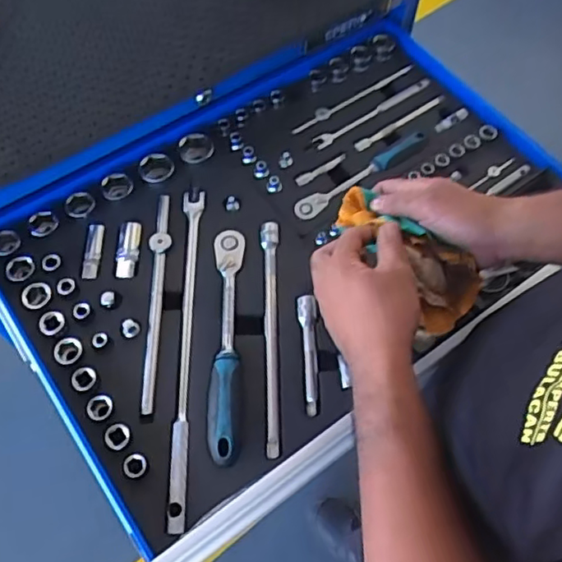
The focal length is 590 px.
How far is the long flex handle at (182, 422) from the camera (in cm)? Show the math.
Edge pixels: (195, 188), (175, 536)
Actual span across the line of sight ≈ 34.5 cm
Span in pixels = sqrt((195 - 175)^2 + (536 - 188)^2) = 349 px
Depth = focal length * actual span / span in pixels = 590 * 34.5 / 349 = 58.3 cm
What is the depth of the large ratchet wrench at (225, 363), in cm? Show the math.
Edge pixels: (228, 230), (222, 466)
Actual span across the line of sight ≈ 23.2 cm
Span in pixels = sqrt((228 - 222)^2 + (466 - 230)^2) = 236 px
Depth = focal length * actual span / span in pixels = 590 * 23.2 / 236 = 58.0 cm
